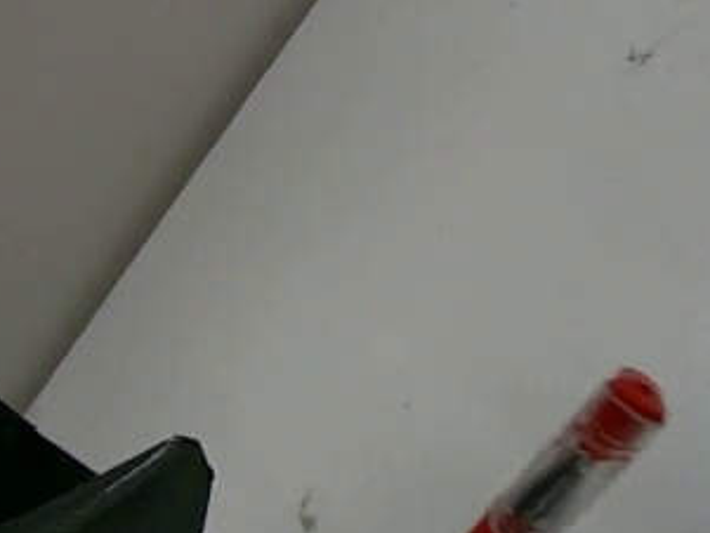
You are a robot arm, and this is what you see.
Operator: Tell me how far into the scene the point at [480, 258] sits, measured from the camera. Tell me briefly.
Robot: 44.8 centimeters.
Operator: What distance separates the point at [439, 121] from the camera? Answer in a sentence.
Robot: It's roughly 51.4 centimeters from the lens.
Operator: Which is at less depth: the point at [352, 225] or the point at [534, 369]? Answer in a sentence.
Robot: The nearer one is the point at [534, 369].
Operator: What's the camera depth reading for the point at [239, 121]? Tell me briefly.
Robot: Looks like 65.8 centimeters.
